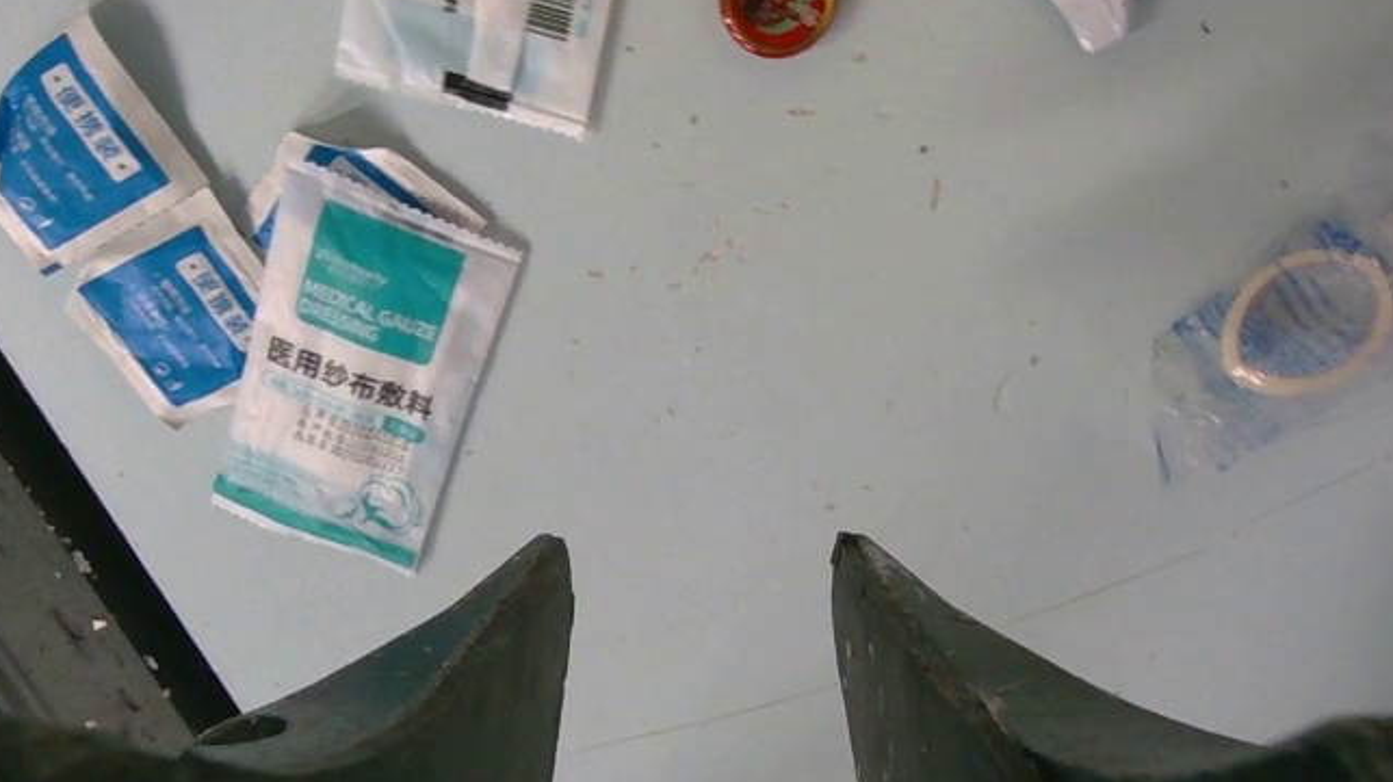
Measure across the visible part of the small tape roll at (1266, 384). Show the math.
Physical span ≈ 3.3 cm
Edge pixels: (1309, 250), (1309, 393)
Span in pixels = 393 − 250 = 143 px
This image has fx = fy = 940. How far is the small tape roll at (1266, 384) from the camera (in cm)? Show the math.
Distance = focal length × physical span / span in pixels = 940 × 3.3 / 143 = 21.7 cm
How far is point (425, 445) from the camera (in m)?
0.248
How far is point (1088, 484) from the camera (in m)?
0.246
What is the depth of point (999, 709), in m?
0.078
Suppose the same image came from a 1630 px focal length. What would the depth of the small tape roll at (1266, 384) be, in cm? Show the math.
Distance = focal length × physical span / span in pixels = 1630 × 3.3 / 143 = 37.6 cm
